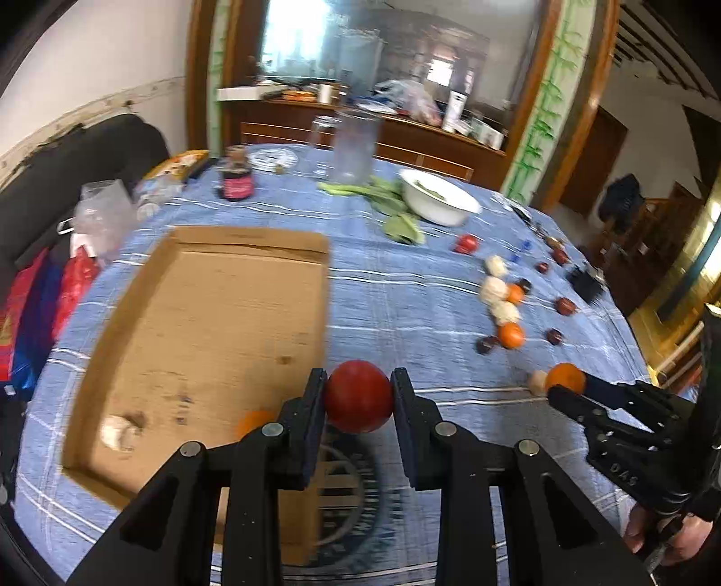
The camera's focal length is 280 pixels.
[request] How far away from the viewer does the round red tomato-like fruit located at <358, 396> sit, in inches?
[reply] 4.0 in
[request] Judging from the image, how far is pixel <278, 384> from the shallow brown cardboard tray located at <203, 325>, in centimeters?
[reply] 9.8 cm
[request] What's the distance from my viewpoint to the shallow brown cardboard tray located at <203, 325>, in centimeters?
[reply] 23.8 cm
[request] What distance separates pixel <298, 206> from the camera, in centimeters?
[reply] 41.7 cm
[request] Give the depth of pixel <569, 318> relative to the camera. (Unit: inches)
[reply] 14.1 in
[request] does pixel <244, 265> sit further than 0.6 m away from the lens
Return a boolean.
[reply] False
